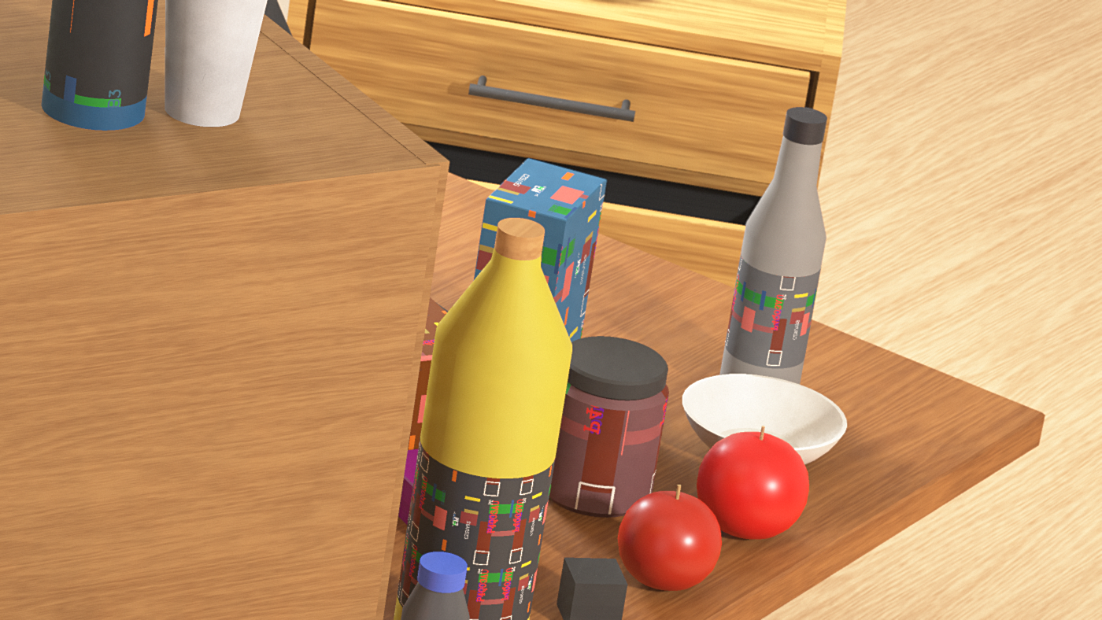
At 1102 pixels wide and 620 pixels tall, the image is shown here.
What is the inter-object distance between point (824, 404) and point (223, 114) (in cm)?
76.5

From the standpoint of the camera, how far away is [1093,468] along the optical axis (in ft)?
17.895

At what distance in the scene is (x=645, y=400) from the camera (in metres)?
3.355

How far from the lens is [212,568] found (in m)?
2.946

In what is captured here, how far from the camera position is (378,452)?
9.766ft

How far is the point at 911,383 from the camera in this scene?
3.662 m

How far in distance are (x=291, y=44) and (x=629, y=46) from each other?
1539 millimetres

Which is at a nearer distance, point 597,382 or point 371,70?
point 597,382

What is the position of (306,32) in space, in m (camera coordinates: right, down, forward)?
(-0.235, -0.266, 4.628)

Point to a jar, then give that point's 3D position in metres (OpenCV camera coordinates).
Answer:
[609, 426], at (0.041, 0.081, 3.350)

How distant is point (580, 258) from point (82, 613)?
0.722 meters

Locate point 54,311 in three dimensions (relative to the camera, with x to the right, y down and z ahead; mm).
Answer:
(-288, 1, 2799)

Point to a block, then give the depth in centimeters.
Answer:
[591, 589], 321.8 centimeters

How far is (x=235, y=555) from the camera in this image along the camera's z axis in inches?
116.21

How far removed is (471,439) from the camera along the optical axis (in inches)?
120.58

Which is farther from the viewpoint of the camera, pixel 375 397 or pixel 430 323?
pixel 430 323

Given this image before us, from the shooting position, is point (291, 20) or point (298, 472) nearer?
point (298, 472)

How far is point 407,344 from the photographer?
9.683 ft

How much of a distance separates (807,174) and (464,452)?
0.536 m
